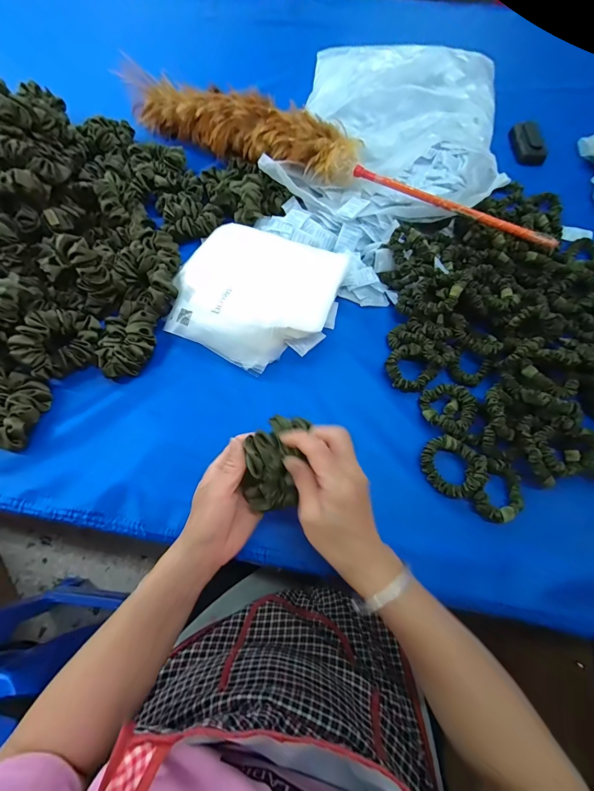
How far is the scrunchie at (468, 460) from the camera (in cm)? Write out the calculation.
Opposite edges: (423, 448), (483, 488)
Real size ≈ 8.1 cm
Apparent size = sqrt((483 - 423)^2 + (488 - 448)^2) = 72 px
Focal length ≈ 340 px
Depth = focal length * real size / apparent size = 340 * 8.1 / 72 = 38.2 cm
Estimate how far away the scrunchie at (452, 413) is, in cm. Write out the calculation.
Opposite edges: (419, 406), (479, 406)
Real size ≈ 7.3 cm
Apparent size = 479 - 419 = 60 px
Depth = focal length * real size / apparent size = 340 * 7.3 / 60 = 41.4 cm
